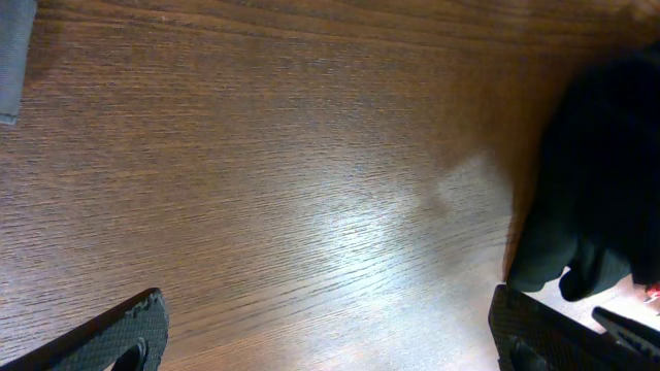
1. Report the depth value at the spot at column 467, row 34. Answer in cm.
Maybe 18.0 centimeters.
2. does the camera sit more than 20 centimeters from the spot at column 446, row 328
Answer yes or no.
Yes
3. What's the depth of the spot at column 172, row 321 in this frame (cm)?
Estimated at 18.0 centimeters.
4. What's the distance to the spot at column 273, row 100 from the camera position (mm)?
Close to 150 millimeters.
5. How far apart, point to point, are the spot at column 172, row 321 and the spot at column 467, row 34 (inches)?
I get 8.8 inches.
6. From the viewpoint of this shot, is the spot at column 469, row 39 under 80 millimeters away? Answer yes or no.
No
